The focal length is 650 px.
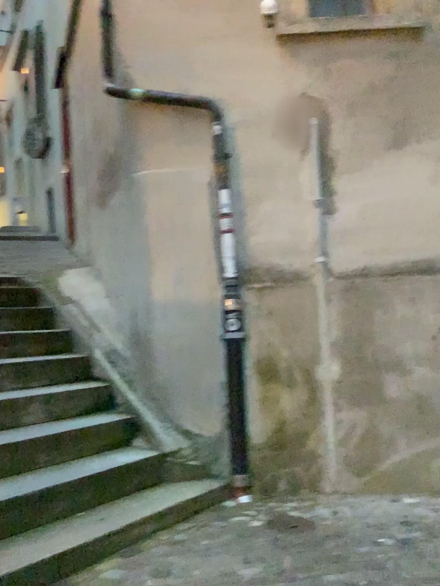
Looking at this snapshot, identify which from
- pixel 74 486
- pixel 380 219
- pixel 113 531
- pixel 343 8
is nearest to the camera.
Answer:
pixel 113 531

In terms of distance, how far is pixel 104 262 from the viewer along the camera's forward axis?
480 cm

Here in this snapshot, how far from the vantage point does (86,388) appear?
4.34 metres

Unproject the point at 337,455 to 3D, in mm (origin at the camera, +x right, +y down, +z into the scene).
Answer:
(695, 962, 3804)

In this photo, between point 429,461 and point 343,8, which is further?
point 343,8

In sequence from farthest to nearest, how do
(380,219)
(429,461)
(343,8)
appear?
(343,8)
(380,219)
(429,461)

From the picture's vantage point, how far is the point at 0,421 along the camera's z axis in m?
3.69

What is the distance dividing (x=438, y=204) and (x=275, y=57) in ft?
4.56

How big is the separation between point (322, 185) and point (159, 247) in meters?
1.09

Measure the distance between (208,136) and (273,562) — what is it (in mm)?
2581

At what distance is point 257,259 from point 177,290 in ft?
1.73

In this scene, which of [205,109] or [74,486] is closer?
[74,486]

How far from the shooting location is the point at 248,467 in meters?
3.82

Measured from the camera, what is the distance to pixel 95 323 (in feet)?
15.7

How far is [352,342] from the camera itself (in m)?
3.91

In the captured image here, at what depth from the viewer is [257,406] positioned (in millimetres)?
3882

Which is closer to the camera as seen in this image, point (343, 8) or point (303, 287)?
point (303, 287)

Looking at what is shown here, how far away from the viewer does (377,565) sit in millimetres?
2736

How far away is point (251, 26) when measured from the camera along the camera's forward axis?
165 inches

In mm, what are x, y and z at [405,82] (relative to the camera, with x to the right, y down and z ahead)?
(1178, -1344, 4160)

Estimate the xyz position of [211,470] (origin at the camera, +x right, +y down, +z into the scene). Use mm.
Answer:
(-48, 1057, 3841)

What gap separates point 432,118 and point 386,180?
50 centimetres

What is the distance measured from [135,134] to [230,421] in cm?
192
